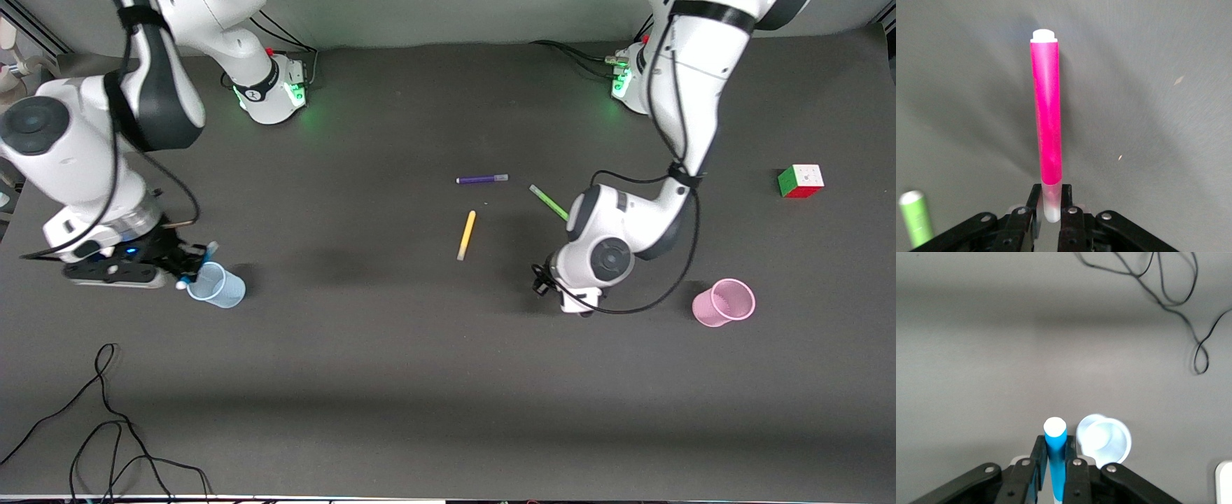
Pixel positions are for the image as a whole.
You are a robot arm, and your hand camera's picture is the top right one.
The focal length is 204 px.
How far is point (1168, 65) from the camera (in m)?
0.137
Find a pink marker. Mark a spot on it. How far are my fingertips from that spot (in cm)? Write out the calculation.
Where the fingertips would meet: at (1052, 205), depth ~ 16.4 cm
Pink marker: at (1047, 115), depth ~ 11.6 cm
Ahead = object depth - fingertip depth = 11.6 - 16.4 = -4.8 cm
Right of the fingertips ~ 0.0 cm
Down from the fingertips ~ -6.9 cm
Distance = sqrt(ahead**2 + right**2 + down**2) = sqrt((-4.8)**2 + 0.0**2 + (-6.9)**2) = 8.4 cm
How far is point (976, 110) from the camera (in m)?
0.168
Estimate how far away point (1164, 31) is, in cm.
12.9
